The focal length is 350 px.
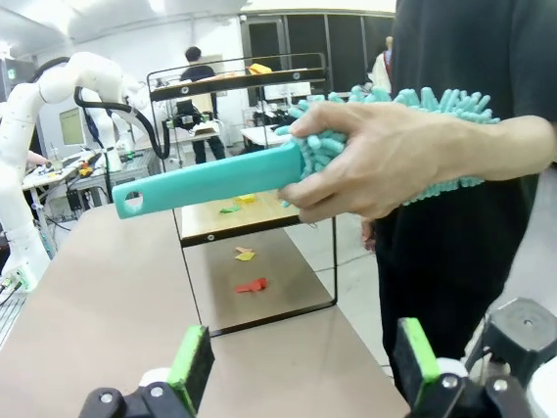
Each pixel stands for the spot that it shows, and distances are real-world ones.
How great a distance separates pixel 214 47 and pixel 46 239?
352.0 cm

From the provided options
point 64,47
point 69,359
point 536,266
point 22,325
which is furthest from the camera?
point 64,47

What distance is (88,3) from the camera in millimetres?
3294

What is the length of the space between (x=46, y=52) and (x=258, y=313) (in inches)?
220.29

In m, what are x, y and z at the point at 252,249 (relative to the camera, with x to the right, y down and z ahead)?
(-0.055, 0.083, 0.729)

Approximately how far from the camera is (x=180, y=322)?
1.714ft

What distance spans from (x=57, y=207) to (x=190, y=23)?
336.1 cm

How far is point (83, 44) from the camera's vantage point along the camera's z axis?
416.7 cm

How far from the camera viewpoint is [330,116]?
0.880 ft

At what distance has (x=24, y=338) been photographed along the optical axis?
0.491 m

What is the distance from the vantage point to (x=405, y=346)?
12.0 cm

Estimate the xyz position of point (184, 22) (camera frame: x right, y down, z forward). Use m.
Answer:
(-1.327, -2.651, 4.400)

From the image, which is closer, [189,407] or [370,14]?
[189,407]

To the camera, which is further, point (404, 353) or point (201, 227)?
point (201, 227)

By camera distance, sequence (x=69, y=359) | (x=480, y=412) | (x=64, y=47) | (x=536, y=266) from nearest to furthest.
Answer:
(x=480, y=412), (x=69, y=359), (x=536, y=266), (x=64, y=47)

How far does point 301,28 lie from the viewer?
15.283 ft

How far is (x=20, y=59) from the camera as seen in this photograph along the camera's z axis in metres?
3.844

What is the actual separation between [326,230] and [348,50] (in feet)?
11.327

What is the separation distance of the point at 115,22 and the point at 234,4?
1.688 metres

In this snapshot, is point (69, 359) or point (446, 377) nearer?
point (446, 377)

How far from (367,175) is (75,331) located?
1.765 ft

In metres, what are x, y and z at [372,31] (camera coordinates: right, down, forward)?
(1.424, -2.723, 4.816)

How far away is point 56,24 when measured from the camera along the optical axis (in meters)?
3.477
